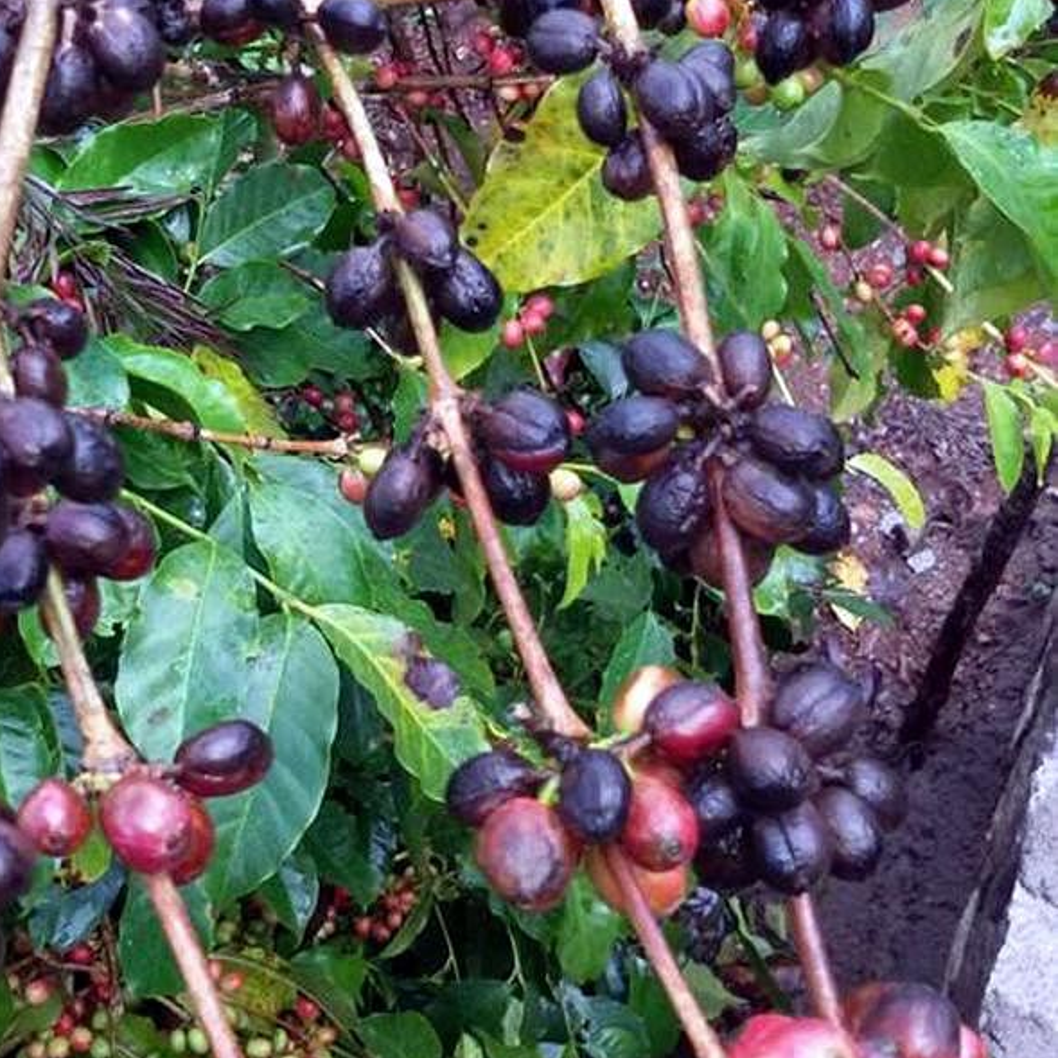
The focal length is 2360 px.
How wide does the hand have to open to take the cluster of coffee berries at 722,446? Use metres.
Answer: 0.038
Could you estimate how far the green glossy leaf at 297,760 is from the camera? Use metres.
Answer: 0.473
